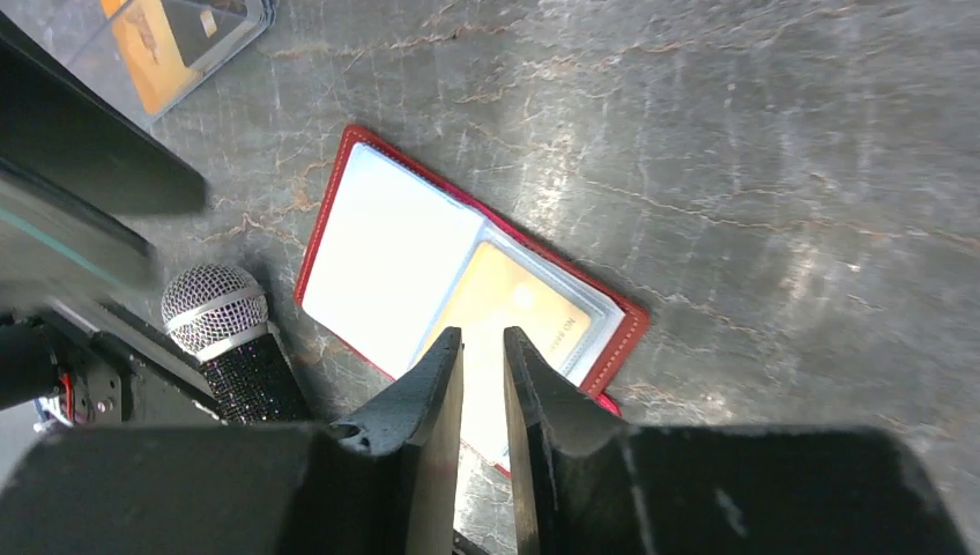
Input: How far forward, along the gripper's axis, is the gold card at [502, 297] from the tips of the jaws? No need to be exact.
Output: 0.04 m forward.
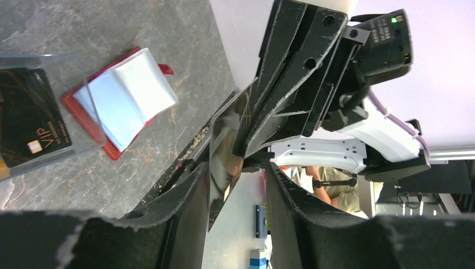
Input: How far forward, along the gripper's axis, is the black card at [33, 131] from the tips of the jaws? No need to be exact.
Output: 0.07 m forward.
